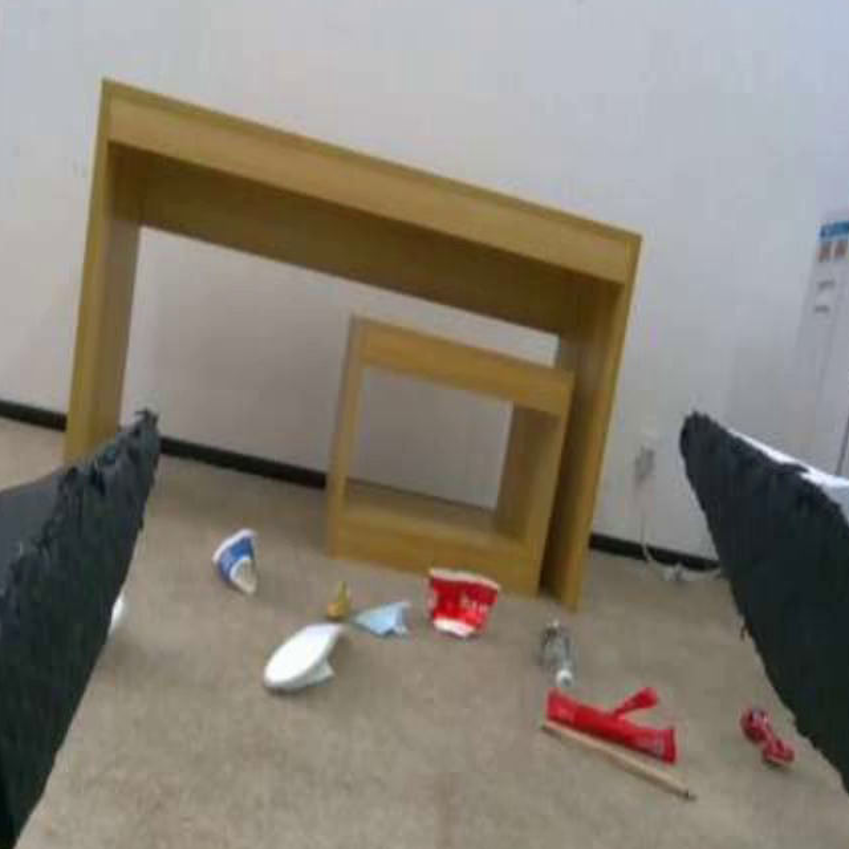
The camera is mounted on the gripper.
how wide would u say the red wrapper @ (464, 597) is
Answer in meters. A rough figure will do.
The width across the red wrapper @ (464, 597) works out to 0.13 m.

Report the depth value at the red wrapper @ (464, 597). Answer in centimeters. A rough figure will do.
The depth of the red wrapper @ (464, 597) is 138 cm.

